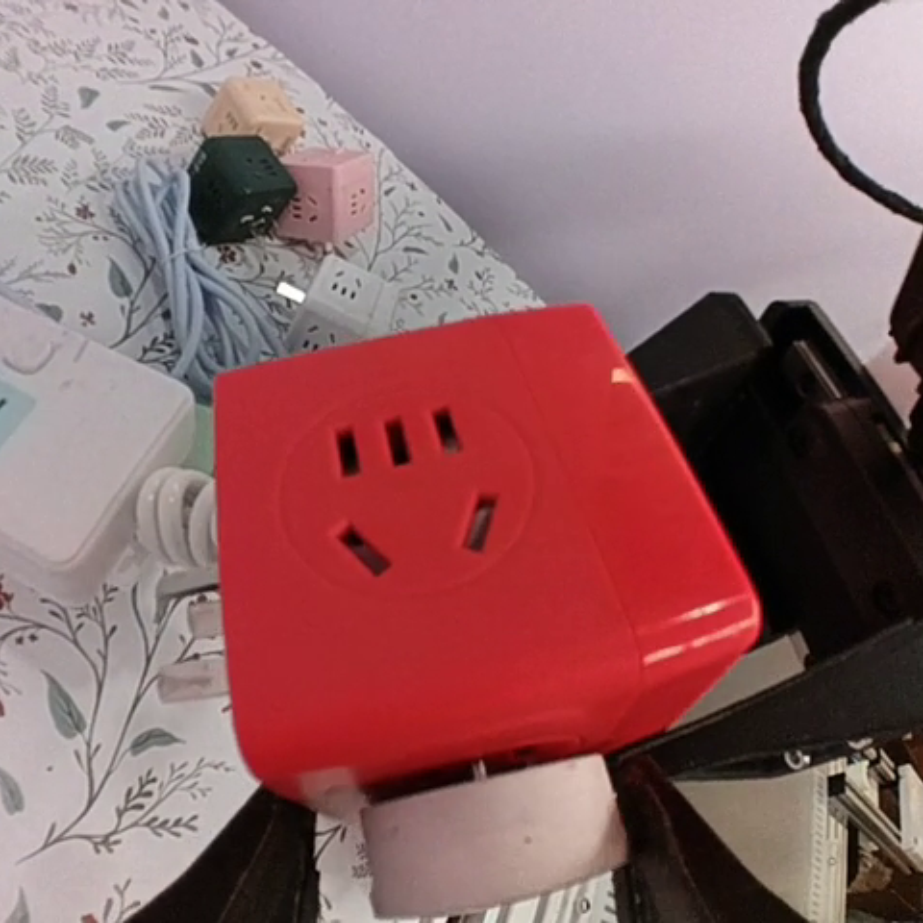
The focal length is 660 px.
(1) Which way across the photo must the white power strip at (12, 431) be dragged so that it reaches the plug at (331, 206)? Answer right or left.
Solution: right
(2) Using the white power strip as the anchor, which vertical direction in the image is the plug? Answer up or down.
Solution: up
(3) Would carrying the plug to the white power strip move it farther from the camera or closer to the camera?
Solution: closer
